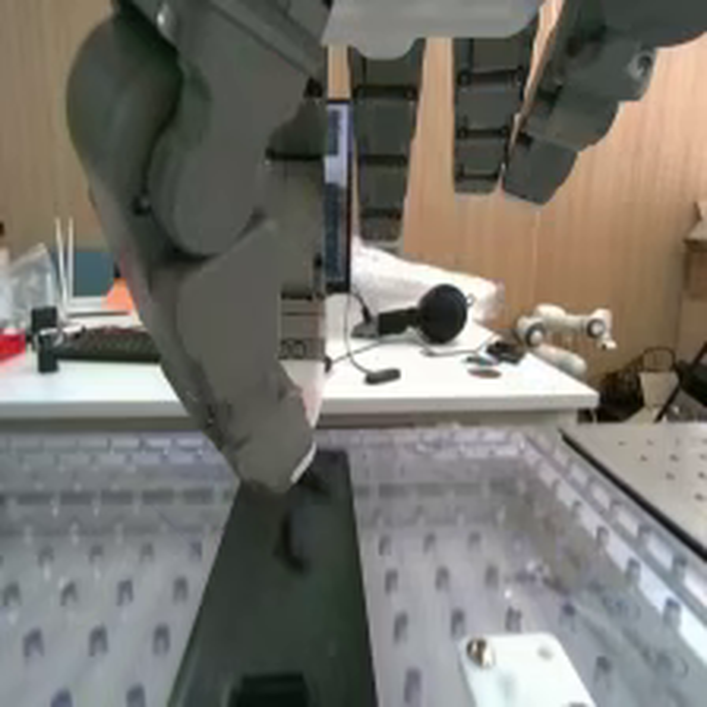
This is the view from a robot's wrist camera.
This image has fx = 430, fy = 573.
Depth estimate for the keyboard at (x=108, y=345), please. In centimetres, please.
83.7cm
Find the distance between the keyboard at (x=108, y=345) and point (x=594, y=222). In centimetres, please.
277.5cm
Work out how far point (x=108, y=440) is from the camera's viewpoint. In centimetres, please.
34.0cm
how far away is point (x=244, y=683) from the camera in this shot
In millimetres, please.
149mm
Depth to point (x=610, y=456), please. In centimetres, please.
33.7cm
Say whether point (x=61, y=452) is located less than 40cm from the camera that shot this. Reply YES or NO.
YES
